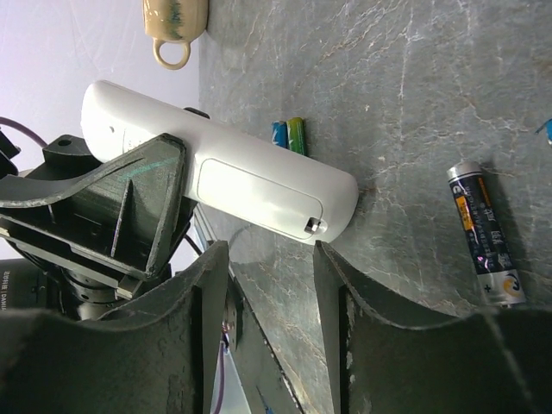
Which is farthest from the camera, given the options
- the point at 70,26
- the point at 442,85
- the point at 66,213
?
the point at 70,26

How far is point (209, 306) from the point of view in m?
0.10

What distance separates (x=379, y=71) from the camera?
0.481ft

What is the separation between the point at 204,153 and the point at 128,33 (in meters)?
0.58

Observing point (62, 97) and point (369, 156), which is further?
point (62, 97)

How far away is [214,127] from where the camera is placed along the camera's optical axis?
159 millimetres

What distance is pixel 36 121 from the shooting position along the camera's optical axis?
59.8cm

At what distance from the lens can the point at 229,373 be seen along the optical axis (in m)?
0.49

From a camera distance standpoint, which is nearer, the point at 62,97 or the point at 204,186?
the point at 204,186

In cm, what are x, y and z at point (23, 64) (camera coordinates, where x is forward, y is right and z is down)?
(56.8, -42.7, -24.4)

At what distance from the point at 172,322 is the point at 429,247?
0.322 feet

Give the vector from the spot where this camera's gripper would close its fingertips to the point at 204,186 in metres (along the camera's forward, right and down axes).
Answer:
(0.014, -0.031, -0.028)

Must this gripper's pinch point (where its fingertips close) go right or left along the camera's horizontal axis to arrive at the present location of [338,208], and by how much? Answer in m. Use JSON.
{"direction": "right", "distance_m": 0.032}

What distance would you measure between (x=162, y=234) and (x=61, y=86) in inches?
22.97

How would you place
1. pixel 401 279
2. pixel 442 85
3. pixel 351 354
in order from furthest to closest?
pixel 401 279 > pixel 442 85 > pixel 351 354

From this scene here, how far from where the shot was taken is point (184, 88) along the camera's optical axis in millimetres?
647

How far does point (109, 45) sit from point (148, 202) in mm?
570

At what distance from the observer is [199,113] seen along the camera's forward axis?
168mm

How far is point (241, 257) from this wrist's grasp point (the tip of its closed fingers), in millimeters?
249

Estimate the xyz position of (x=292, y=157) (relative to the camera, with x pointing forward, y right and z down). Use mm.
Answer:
(160, 9, -24)

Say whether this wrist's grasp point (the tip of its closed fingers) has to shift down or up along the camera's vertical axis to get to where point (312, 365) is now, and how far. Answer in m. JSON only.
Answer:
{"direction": "down", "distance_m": 0.090}

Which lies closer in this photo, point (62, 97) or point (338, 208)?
point (338, 208)

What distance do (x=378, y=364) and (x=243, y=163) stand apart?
112mm

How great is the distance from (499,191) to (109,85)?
167 millimetres

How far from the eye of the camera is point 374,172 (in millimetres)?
154

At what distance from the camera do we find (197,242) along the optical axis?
26.79 inches

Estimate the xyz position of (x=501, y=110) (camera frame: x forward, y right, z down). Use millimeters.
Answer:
(97, 66, -28)
